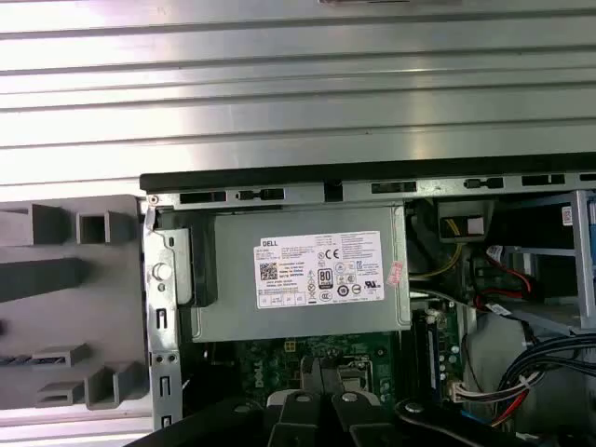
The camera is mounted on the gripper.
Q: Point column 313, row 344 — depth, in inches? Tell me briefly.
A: The depth of point column 313, row 344 is 14.3 inches.
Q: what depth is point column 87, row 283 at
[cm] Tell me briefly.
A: Point column 87, row 283 appears at a camera distance of 36.9 centimeters.
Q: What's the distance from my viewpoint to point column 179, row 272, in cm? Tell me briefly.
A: From where the picture was taken, point column 179, row 272 is about 21.1 centimeters away.
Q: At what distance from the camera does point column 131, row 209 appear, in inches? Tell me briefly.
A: Measured from the camera, point column 131, row 209 is 14.7 inches away.
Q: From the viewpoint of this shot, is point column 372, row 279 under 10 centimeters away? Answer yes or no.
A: no
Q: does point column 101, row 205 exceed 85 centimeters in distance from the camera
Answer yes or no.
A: no
